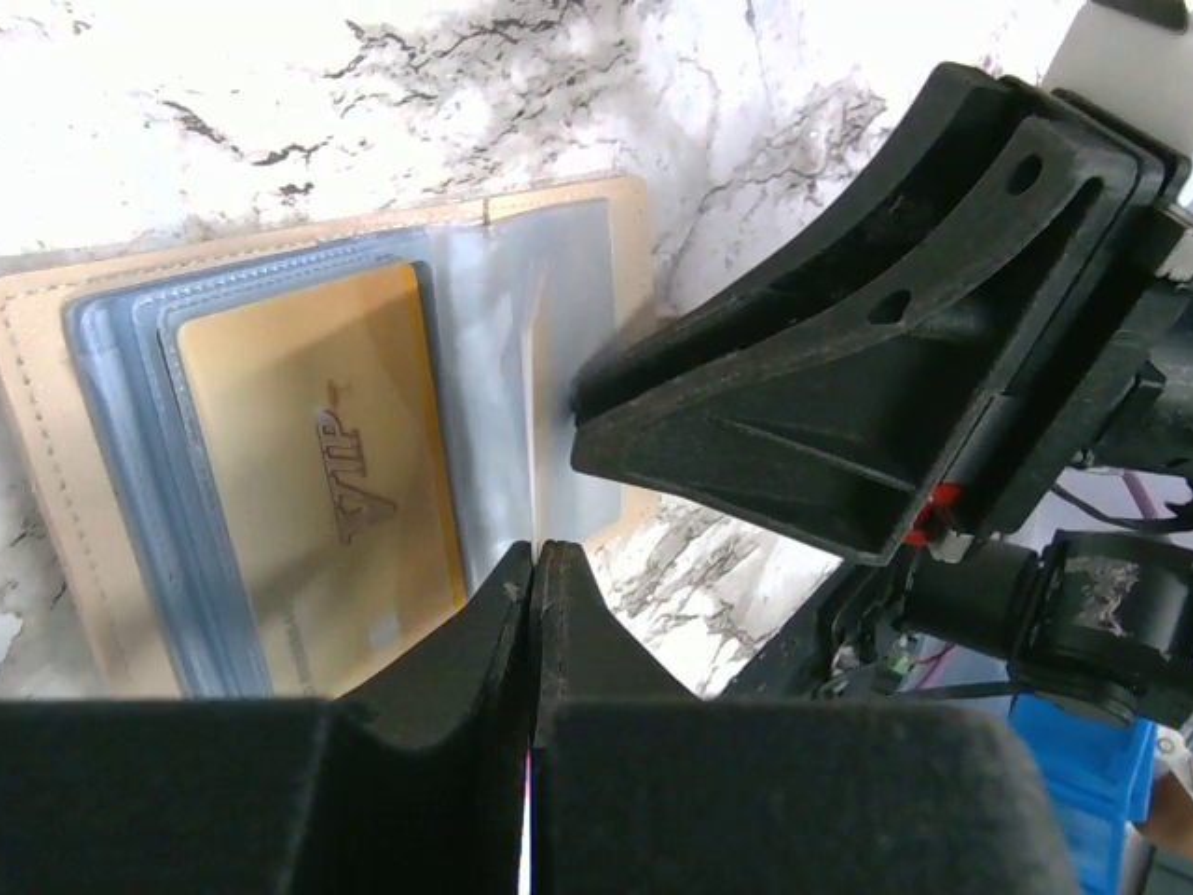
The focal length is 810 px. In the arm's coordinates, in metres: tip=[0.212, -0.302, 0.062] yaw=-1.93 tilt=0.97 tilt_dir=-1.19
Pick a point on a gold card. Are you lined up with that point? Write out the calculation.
Gold card: pixel (312, 383)
Going straight down, the gripper lands at: (399, 504)
Error right in the picture ~ -0.020 m
Error up in the picture ~ 0.030 m
Picture right, in the arm's axes = (cos(yaw), sin(yaw)) = (cos(-1.93), sin(-1.93)) = (-0.352, -0.936)
Picture up, in the arm's axes = (-sin(yaw), cos(yaw)) = (0.936, -0.352)
Move = error right * picture right + error up * picture up = -0.020 * (-0.352, -0.936) + 0.030 * (0.936, -0.352) = (0.035, 0.008) m
Goal = tip + move = (0.212, -0.302) + (0.035, 0.008) = (0.247, -0.294) m
Distance to move = sqrt(0.035**2 + 0.008**2) = 0.036 m
Lined up (within 0.02 m)? 0.036 >= 0.02, so no
